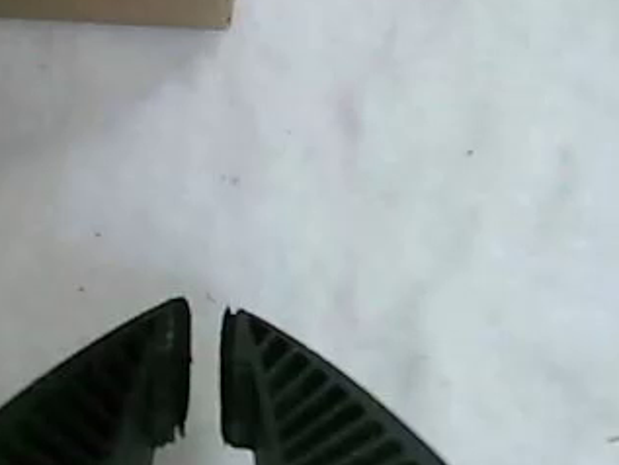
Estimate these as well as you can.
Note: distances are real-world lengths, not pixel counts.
Give me the direct distance from the spot at column 227, row 112 to the spot at column 528, row 194. A rough figure will do. I get 6 cm.
Estimate depth: the spot at column 243, row 362. A rough figure will do. It's roughly 13 cm from the lens.
distance from camera to the spot at column 485, row 438? A rough figure will do. It's roughly 17 cm from the lens.
What is the Euclidean distance between the spot at column 414, row 157 and the spot at column 368, row 288? A rough figure will do. Looks like 3 cm.
